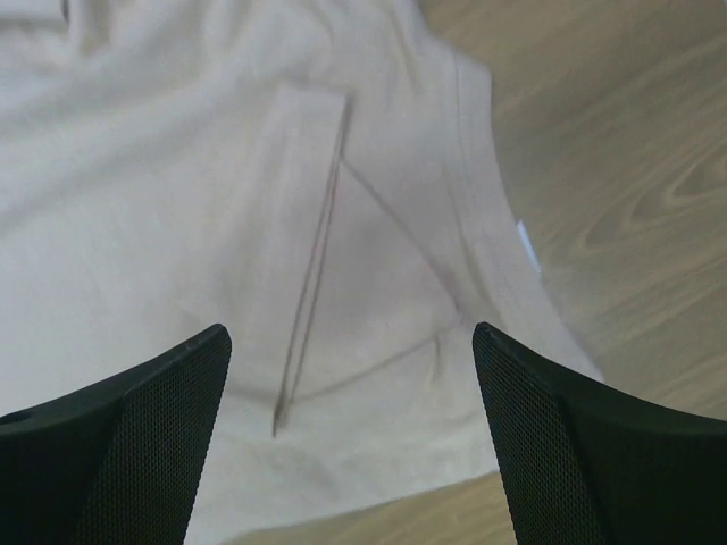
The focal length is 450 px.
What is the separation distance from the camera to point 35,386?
254mm

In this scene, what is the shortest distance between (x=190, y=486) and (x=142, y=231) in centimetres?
16.1

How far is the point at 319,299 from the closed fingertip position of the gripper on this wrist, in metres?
0.093

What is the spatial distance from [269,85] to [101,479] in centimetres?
19.4

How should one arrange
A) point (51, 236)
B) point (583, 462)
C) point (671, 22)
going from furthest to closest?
point (51, 236) → point (671, 22) → point (583, 462)

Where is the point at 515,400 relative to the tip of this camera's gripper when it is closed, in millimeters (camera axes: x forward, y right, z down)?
(-40, 43, 11)

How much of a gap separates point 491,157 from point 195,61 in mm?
156

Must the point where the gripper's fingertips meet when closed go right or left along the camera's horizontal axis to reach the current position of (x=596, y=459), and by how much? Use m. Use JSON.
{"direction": "right", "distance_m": 0.043}

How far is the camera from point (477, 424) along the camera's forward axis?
248 mm

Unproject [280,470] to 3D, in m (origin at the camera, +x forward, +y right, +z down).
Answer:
(0.257, -0.050, 0.113)

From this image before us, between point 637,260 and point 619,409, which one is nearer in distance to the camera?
point 619,409

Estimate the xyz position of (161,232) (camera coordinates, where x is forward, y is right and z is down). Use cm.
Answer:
(23.7, -10.9, -2.3)

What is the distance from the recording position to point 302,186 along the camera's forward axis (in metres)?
0.230

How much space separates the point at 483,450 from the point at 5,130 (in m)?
0.310

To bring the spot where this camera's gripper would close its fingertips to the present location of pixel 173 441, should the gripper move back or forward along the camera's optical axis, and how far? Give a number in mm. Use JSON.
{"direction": "back", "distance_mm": 42}

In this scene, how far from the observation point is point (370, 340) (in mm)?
242

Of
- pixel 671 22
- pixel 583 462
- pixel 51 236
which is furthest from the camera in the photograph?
pixel 51 236

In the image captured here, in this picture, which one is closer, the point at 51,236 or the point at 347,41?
the point at 347,41

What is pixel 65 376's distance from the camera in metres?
0.252

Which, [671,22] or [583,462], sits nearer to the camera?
[583,462]

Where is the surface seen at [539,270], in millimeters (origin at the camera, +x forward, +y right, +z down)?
(233, 90, -2)

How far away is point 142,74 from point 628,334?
0.940ft

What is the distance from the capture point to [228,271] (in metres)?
0.239

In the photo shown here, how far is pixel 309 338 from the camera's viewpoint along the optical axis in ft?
0.798

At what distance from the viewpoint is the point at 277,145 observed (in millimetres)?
227

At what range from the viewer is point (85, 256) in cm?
24.0

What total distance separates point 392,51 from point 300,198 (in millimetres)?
85
